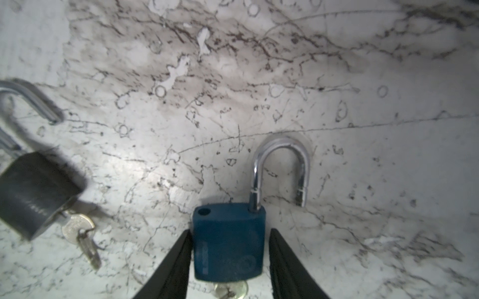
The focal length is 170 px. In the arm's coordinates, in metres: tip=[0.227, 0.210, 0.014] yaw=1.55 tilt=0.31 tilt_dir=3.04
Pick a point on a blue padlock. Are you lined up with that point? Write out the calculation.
Blue padlock: pixel (228, 225)
Going straight down, the gripper lands at: (230, 238)
Gap right in the image ≈ -0.001 m
Gap up in the image ≈ 0.014 m
Image right, in the arm's axes = (cos(yaw), sin(yaw)) = (cos(1.55), sin(1.55)) = (0.021, 1.000)
Image up, in the arm's axes = (-sin(yaw), cos(yaw)) = (-1.000, 0.021)
Move = gap right × image right + gap up × image up = -0.001 × (0.021, 1.000) + 0.014 × (-1.000, 0.021) = (-0.014, -0.001) m
Target = tip + move = (0.227, 0.210) + (-0.014, -0.001) = (0.213, 0.209) m
Distance to move = √((-0.014)² + (-0.001)²) = 0.014 m
Lined up (within 0.02 m)? 0.014 < 0.02, so yes
